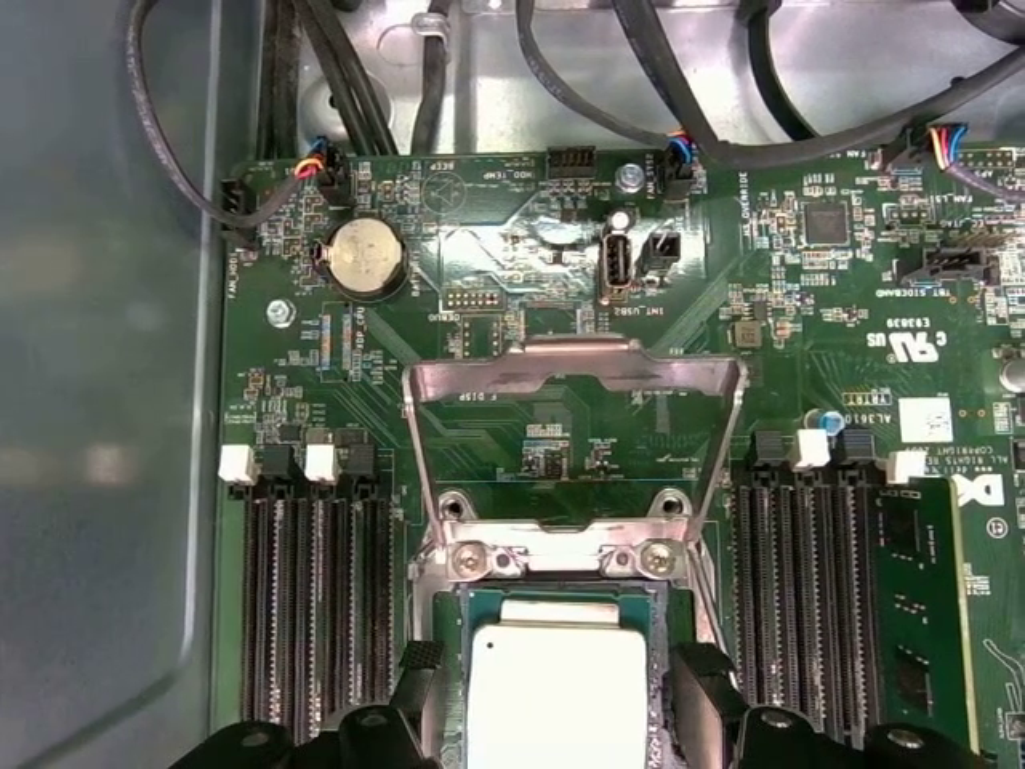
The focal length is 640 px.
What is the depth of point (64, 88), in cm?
11.7
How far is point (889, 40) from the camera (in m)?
0.187
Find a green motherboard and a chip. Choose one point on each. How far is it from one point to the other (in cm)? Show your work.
Green motherboard: at (862, 287), depth ≈ 16.7 cm
Chip: at (827, 228), depth ≈ 16.8 cm
Difference in the image plane ≈ 1.8 cm
Depth difference = 16.8 - 16.7 = 0.1 cm
Total distance = √(difference in the image plane² + depth difference²) = √(1.8² + 0.1²) = 1.8 cm
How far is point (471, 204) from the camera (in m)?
0.172
